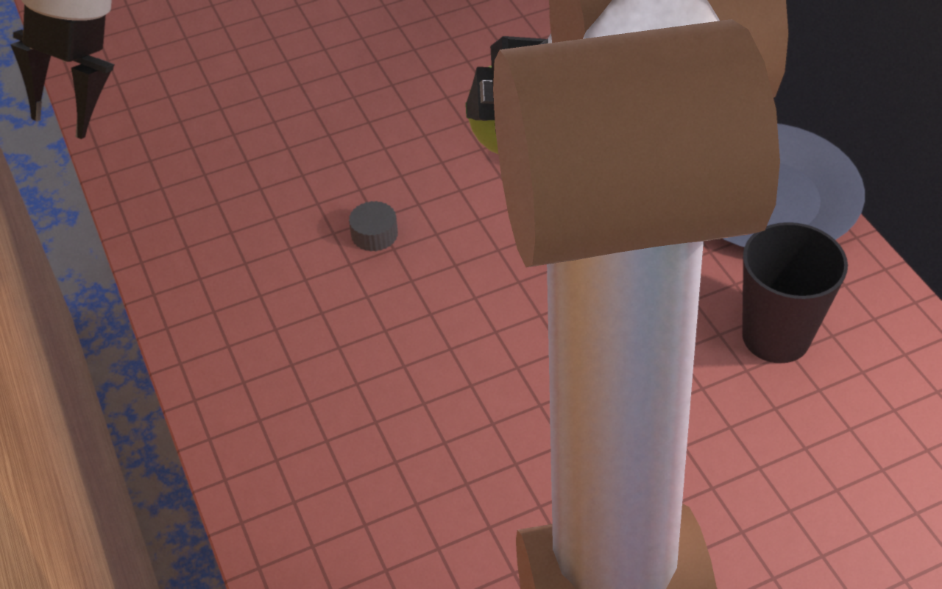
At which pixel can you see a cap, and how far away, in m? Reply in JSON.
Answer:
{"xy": [373, 226], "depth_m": 1.207}

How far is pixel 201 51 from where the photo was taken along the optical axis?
1421 mm

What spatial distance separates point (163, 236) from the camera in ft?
4.06

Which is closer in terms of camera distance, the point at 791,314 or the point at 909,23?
the point at 791,314

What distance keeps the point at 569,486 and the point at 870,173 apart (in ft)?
3.55

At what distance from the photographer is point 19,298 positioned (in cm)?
115.6

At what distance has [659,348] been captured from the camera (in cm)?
61.6

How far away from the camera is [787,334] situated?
1.08 metres

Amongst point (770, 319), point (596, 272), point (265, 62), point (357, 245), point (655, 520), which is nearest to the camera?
point (596, 272)

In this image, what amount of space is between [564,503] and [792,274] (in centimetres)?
48.6

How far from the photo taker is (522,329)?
114.9 cm

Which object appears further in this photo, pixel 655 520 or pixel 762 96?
pixel 655 520

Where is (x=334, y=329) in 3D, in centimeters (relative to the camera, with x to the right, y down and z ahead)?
(-12.4, 3.2, 115.6)

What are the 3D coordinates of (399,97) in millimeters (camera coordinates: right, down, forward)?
(-77, -211, 1362)

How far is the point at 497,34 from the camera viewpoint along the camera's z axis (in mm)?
1427

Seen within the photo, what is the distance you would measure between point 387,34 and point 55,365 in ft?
1.68

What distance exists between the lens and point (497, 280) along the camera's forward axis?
118.8 cm

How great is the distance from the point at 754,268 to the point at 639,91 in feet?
1.96
